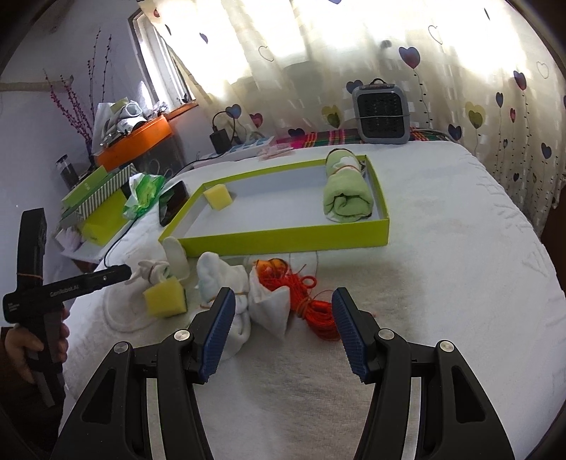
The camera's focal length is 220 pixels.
Question: Which is the closer of the two, the point at (399, 321) or the point at (144, 310)?
Answer: point at (399, 321)

Question: Which is the closer of the two, the point at (112, 259) or the green tray near (283, 241)?
Answer: green tray near (283, 241)

Question: Which is the closer of the two, the point at (190, 246) or the point at (397, 256)?
Answer: point at (397, 256)

